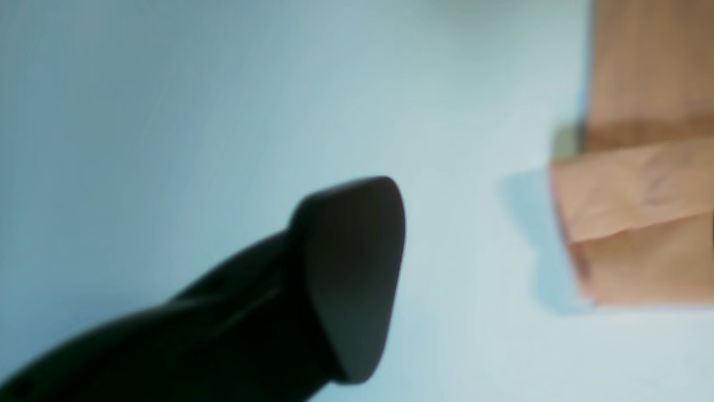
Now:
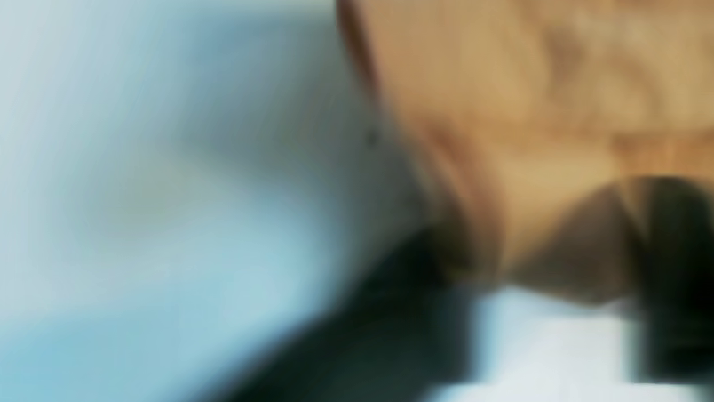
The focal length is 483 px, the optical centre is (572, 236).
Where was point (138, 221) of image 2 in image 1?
[488, 279]
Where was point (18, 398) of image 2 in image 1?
[448, 358]
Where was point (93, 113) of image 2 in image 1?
[470, 234]
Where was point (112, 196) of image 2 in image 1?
[479, 269]
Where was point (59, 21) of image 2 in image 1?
[457, 197]
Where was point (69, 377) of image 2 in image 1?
[466, 349]
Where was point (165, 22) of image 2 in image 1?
[494, 191]
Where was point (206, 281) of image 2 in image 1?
[516, 305]
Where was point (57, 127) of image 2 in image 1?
[458, 241]
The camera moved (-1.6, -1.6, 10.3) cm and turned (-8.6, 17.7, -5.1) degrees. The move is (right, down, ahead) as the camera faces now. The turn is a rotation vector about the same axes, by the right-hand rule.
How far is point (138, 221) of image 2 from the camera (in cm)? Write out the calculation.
In image 1: (488, 279)
Lens distortion: small
Corrected for the turn = (488, 279) rotated by (8.6, -17.7, 5.1) degrees = (319, 191)
Shift in x = 319 − 138 = 181 px
Pixels from centre = 319 − 572 = -253 px
Depth = (focal length × move right − pixels from centre × move ahead) / shift = (483 × (-1.6) − (-253) × 10.3) / 181 = (-772.8 − (-2605.9)) / 181 = 1833.1 / 181 = 10.1 cm
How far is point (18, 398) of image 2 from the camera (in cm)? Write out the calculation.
In image 1: (448, 358)
Lens distortion: too large to triangulate
Depth ≈ 9.0 cm
